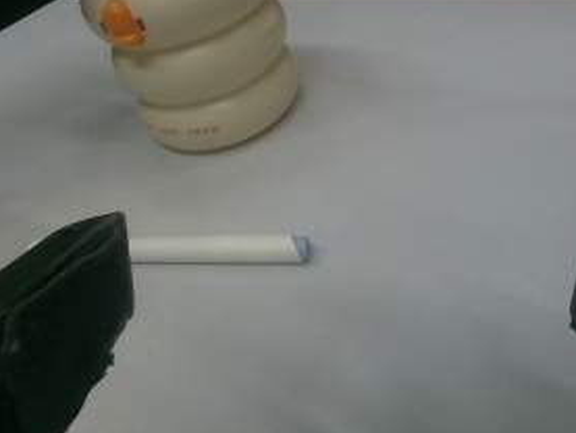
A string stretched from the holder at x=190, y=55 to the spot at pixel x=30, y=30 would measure 17 in.
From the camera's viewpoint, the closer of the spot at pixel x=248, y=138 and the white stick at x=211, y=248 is the white stick at x=211, y=248.
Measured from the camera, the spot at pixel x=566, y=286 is 6 in away.
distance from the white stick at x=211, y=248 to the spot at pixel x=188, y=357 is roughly 2 in
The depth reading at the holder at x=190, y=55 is 9 in.
